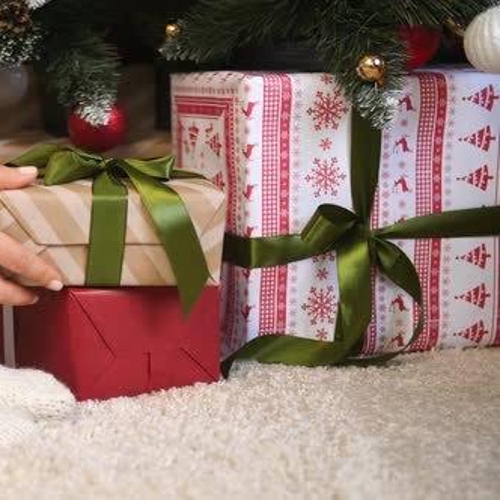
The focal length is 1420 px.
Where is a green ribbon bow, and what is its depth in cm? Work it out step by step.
Position in the image: (116, 213)
Edges: (41, 145), (207, 279)
Span in pixels = √((207 − 41)² + (279 − 145)²) = 213 px
Physical span ≈ 17.1 cm
Depth = focal length × physical span / span in pixels = 1420 × 17.1 / 213 = 114.0 cm
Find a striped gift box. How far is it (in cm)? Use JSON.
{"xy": [71, 228], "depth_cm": 113.4}
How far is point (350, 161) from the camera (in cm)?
124.8
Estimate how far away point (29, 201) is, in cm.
113.1
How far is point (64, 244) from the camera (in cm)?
113.6
